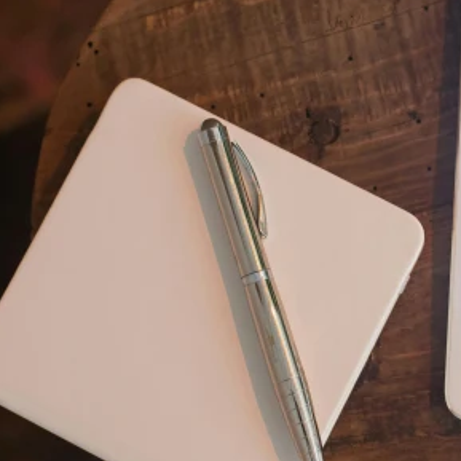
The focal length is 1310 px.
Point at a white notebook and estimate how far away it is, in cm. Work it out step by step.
Position in the image: (184, 310)
Edge pixels: (5, 405), (394, 208)
Apparent size = sqrt((394 - 5)^2 + (405 - 208)^2) = 436 px
Real size ≈ 15.3 cm
Distance = focal length * real size / apparent size = 1310 * 15.3 / 436 = 46.0 cm
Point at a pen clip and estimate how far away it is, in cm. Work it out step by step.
Position in the image: (252, 190)
Edge pixels: (233, 141), (267, 236)
Apparent size = sqrt((267 - 233)^2 + (236 - 141)^2) = 101 px
Real size ≈ 3.6 cm
Distance = focal length * real size / apparent size = 1310 * 3.6 / 101 = 46.7 cm
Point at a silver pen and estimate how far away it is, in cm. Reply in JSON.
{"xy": [263, 289], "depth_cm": 45.3}
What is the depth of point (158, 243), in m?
0.463
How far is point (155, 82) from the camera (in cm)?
49.0
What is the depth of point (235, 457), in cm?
45.2
